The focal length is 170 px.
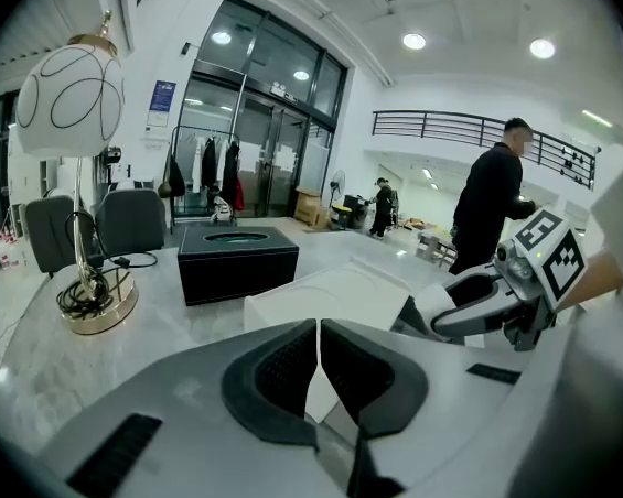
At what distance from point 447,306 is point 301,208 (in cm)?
368.2

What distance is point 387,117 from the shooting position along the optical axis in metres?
3.79

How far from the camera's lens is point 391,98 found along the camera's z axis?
354.9 centimetres

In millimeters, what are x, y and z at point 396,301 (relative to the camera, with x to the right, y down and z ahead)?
(133, 84, 242)

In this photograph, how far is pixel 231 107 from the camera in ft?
6.99

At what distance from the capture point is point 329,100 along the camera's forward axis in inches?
133.10

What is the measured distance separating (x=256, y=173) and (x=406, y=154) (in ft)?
12.70

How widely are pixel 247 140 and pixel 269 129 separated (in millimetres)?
516

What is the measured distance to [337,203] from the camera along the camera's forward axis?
14.366 feet

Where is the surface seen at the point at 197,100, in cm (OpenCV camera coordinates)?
(-179.5, -228.7, 175.2)

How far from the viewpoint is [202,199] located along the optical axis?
2649 mm

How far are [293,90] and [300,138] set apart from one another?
1.07 meters

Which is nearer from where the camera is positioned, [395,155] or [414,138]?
[414,138]

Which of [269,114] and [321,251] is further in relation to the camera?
[269,114]

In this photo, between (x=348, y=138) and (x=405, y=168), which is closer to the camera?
(x=348, y=138)

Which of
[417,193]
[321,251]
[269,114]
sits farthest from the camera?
[417,193]

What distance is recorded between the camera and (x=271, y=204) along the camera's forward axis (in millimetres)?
3537

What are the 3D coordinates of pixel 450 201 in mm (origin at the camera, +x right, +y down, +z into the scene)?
(5397, -1806, 5208)

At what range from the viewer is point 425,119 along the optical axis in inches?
122.80

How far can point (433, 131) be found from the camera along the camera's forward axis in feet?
10.10

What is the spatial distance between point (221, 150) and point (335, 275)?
257.6cm

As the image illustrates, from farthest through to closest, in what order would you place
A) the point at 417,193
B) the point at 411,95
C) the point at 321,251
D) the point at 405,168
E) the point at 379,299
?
1. the point at 417,193
2. the point at 405,168
3. the point at 411,95
4. the point at 321,251
5. the point at 379,299

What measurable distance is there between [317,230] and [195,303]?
3.26m
